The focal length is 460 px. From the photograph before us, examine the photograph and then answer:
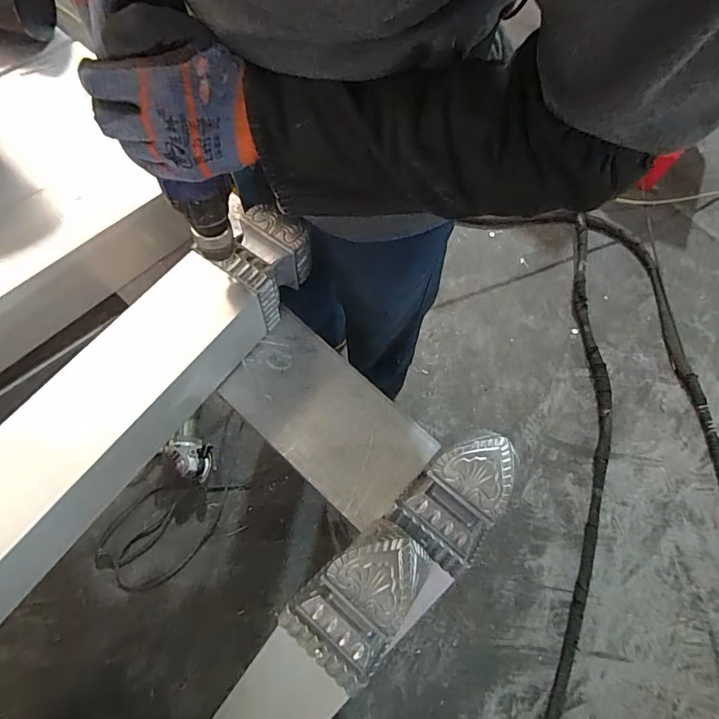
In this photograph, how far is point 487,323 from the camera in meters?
1.396

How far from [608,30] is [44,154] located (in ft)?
2.627

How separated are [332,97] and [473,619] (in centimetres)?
113.2

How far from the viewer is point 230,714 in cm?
53.0

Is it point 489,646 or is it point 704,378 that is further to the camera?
point 704,378

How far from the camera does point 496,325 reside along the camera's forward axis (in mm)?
1391

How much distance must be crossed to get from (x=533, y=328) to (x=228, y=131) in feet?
4.029

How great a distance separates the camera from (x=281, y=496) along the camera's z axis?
1.174 meters

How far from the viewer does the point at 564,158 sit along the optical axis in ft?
0.957

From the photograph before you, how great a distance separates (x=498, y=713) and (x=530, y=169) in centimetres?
117.2

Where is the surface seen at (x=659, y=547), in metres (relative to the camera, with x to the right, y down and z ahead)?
(0.778, 0.487, 1.127)

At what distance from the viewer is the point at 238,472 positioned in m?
1.188

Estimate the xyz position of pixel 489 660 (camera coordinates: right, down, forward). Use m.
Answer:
(0.307, 0.704, 1.035)

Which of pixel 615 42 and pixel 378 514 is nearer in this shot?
pixel 615 42

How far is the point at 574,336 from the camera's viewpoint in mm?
1386

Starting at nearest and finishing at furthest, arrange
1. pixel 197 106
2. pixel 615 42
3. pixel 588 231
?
pixel 615 42
pixel 197 106
pixel 588 231

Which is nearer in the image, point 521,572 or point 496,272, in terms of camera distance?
point 521,572

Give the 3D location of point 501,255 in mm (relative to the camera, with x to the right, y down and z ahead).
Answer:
(483, -344, 1519)

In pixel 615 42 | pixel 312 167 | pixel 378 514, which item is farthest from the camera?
pixel 378 514

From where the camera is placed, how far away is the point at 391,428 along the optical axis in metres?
0.603

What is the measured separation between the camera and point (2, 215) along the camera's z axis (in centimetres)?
59.4

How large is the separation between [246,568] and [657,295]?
4.795 feet

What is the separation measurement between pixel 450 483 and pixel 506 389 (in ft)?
2.884
